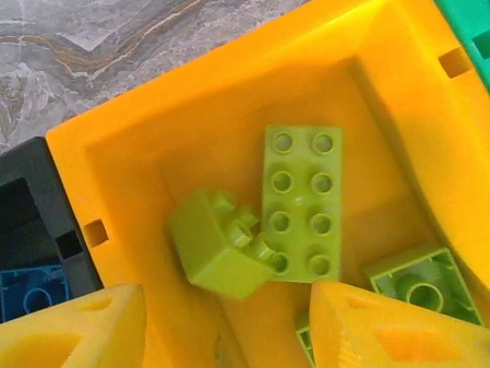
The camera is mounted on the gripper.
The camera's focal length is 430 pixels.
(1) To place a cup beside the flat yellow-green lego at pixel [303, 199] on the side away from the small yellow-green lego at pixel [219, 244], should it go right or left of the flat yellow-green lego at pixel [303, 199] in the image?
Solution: right
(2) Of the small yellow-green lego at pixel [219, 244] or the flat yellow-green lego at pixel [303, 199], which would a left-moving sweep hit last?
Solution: the small yellow-green lego
